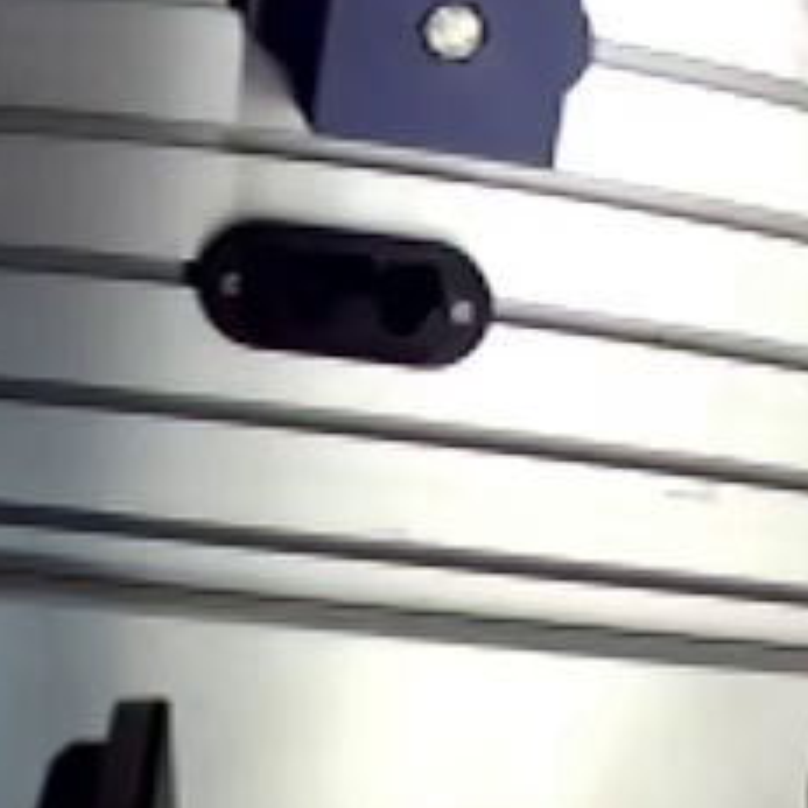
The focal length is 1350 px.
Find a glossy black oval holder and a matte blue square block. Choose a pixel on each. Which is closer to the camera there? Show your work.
Glossy black oval holder: at (348, 295), depth ≈ 45.7 cm
Matte blue square block: at (369, 64), depth ≈ 37.2 cm
Comparison: 37.2 < 45.7
Answer: matte blue square block
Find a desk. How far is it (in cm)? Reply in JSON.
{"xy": [610, 739], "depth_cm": 54.9}
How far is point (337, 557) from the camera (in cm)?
52.3
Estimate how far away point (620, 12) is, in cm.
42.9
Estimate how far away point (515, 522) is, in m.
0.515
